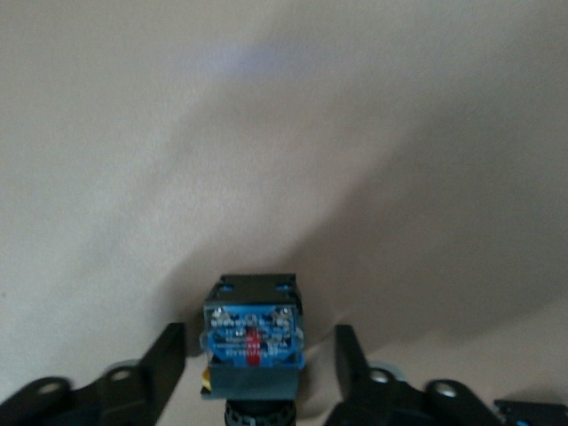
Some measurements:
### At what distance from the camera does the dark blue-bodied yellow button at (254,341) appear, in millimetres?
about 122 millimeters

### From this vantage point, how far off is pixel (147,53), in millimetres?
about 130 millimeters

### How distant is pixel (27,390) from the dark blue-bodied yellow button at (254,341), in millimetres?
about 69 millimeters

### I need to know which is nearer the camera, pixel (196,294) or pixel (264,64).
pixel (264,64)

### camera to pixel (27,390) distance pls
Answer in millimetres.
about 101 millimeters

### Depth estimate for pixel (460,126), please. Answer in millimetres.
about 130 millimeters

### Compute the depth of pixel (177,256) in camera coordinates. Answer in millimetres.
about 147 millimeters

